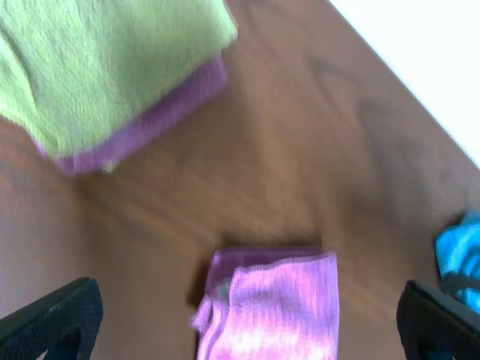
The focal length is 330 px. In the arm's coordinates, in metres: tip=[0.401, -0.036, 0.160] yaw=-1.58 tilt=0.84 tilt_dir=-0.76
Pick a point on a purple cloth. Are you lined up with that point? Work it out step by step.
Purple cloth: at (271, 320)
Where the gripper would land if it went straight down: (99, 250)
Error right in the image ≈ 0.116 m
Error up in the image ≈ -0.054 m
Image right, in the arm's axes = (cos(yaw), sin(yaw)) = (cos(-1.58), sin(-1.58)) = (-0.009, -1.000)
Image up, in the arm's axes = (-sin(yaw), cos(yaw)) = (1.000, -0.009)
Move = error right · image right + error up · image up = 0.116 · (-0.009, -1.000) + (-0.054) · (1.000, -0.009) = (-0.055, -0.116) m
Goal = tip + move = (0.401, -0.036) + (-0.055, -0.116) = (0.346, -0.152) m
Length of the move = √((-0.055)² + (-0.116)²) = 0.128 m
Lined up (within 0.02 m)? 0.128 ≥ 0.02, so no
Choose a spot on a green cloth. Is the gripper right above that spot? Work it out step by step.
Green cloth: at (67, 64)
Where the gripper would land if it went straight down: (99, 250)
Error right in the image ≈ -0.038 m
Error up in the image ≈ 0.100 m
Image right, in the arm's axes = (cos(yaw), sin(yaw)) = (cos(-1.58), sin(-1.58)) = (-0.009, -1.000)
Image up, in the arm's axes = (-sin(yaw), cos(yaw)) = (1.000, -0.009)
Move = error right · image right + error up · image up = -0.038 · (-0.009, -1.000) + 0.100 · (1.000, -0.009) = (0.100, 0.037) m
Goal = tip + move = (0.401, -0.036) + (0.100, 0.037) = (0.501, 0.001) m
Length of the move = √(0.100² + 0.037²) = 0.107 m
Lined up (within 0.02 m)? 0.107 ≥ 0.02, so no
